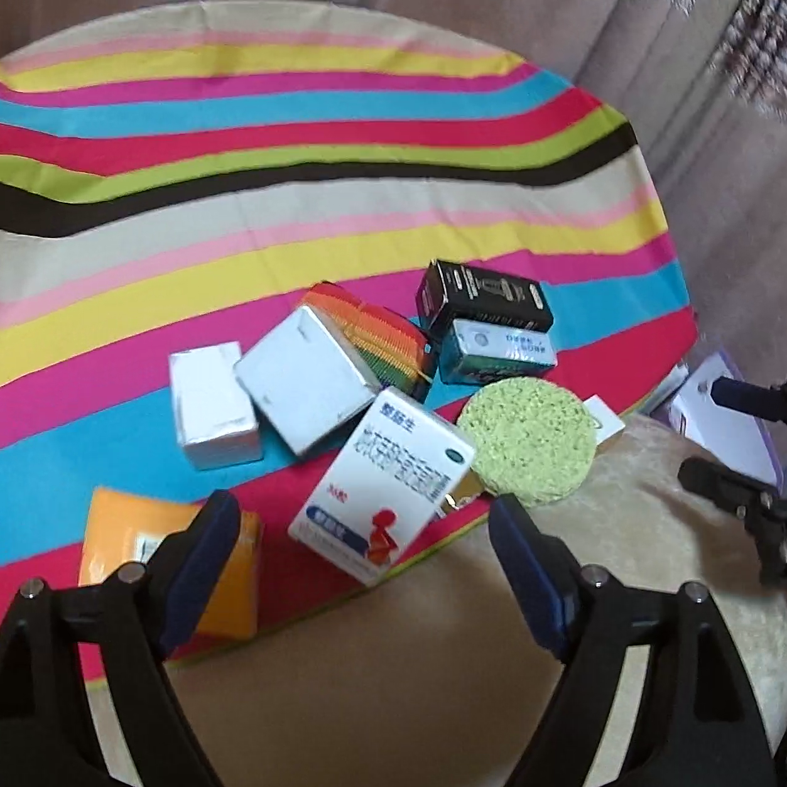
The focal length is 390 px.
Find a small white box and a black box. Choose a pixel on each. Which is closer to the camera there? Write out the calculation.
Small white box: pixel (402, 457), depth ≈ 13.2 cm
Black box: pixel (451, 290), depth ≈ 21.6 cm
Depths: 13.2 < 21.6
Closer: small white box
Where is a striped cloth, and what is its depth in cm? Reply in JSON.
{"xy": [120, 194], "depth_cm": 25.5}
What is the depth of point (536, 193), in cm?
43.1
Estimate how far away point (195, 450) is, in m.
0.14
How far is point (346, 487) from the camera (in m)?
0.14
